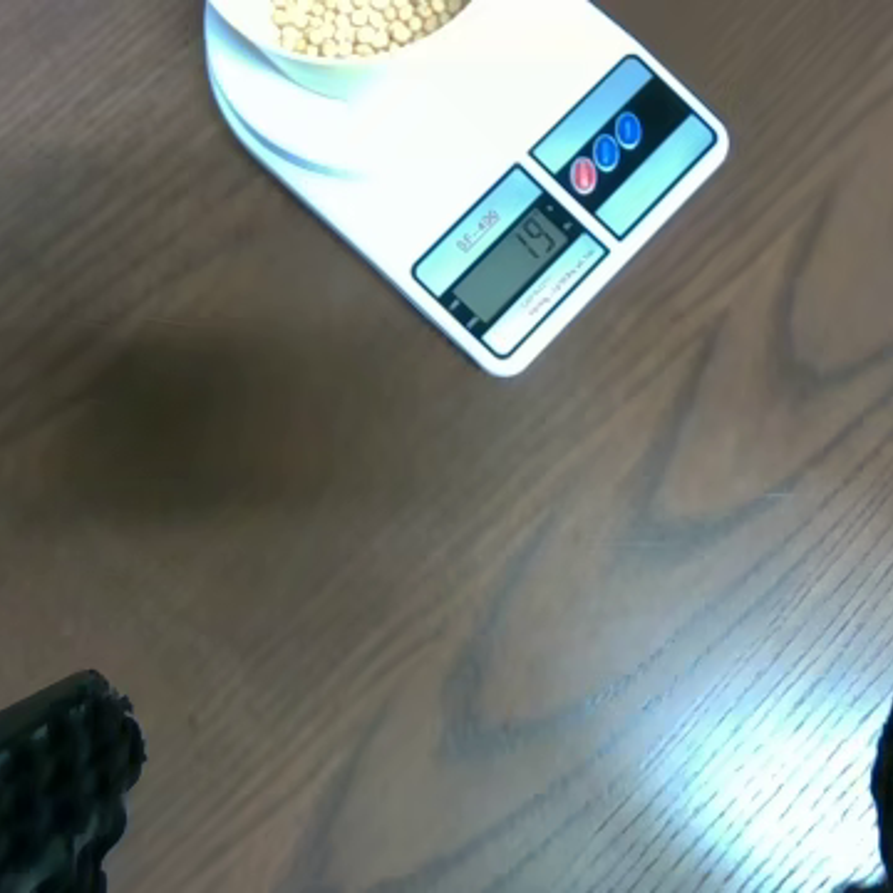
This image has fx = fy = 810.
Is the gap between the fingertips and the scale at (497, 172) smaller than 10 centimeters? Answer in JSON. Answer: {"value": false}
